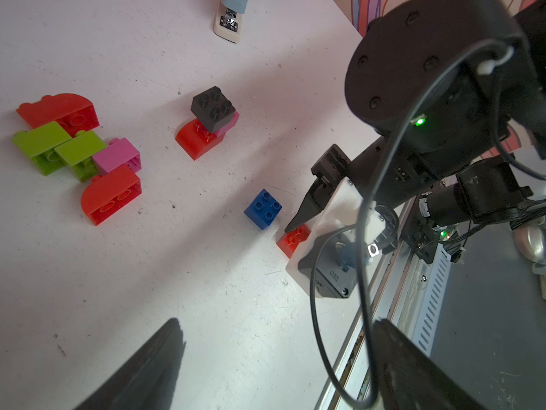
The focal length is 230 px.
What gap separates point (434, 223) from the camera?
0.415 m

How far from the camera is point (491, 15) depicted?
9.6 cm

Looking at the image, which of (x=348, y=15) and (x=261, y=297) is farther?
(x=348, y=15)

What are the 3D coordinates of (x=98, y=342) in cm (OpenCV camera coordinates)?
(-13.8, 10.2, 18.3)

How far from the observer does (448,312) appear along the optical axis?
37.7 cm

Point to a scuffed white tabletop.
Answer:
(88, 266)

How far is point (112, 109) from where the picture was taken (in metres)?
0.244

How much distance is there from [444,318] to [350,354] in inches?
7.90

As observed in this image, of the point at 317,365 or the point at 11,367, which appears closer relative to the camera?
the point at 11,367

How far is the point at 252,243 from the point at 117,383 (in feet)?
0.670

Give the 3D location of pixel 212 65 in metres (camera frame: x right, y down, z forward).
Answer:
(-0.085, -0.186, 0.323)

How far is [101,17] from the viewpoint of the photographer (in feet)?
0.890

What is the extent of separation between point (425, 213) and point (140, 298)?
451 millimetres

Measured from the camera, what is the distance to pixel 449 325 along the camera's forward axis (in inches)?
14.52

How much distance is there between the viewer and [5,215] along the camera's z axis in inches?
7.18

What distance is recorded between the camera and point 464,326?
1.257 feet

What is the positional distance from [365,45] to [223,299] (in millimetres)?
229

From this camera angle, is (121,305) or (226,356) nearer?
(121,305)
